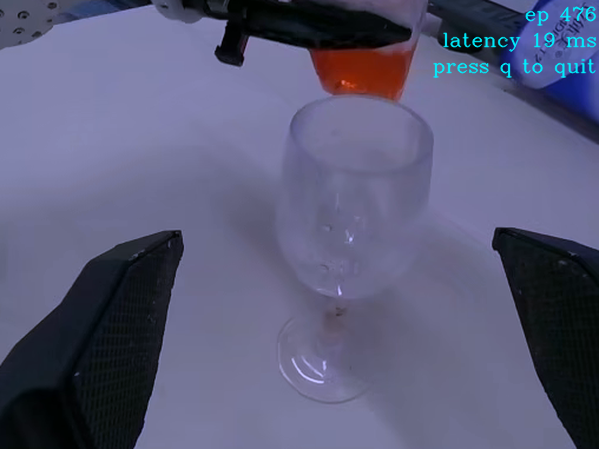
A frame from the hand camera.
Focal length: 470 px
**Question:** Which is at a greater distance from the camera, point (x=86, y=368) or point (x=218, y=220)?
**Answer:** point (x=218, y=220)

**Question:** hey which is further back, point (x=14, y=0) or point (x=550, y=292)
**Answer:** point (x=14, y=0)

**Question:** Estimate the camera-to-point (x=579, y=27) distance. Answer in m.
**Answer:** about 0.465 m

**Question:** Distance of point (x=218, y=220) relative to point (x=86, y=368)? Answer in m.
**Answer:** about 0.316 m

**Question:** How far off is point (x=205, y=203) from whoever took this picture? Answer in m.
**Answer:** about 0.389 m

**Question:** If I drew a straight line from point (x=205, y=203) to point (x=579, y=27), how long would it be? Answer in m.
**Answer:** about 0.415 m

